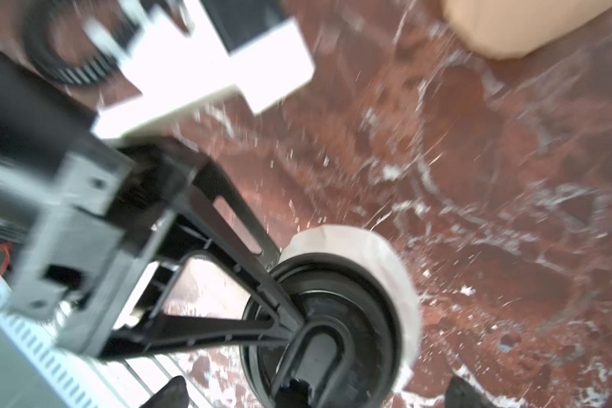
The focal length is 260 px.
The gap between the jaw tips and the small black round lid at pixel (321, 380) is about 36 millimeters.
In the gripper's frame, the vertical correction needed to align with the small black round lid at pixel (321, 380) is 28 millimeters down.
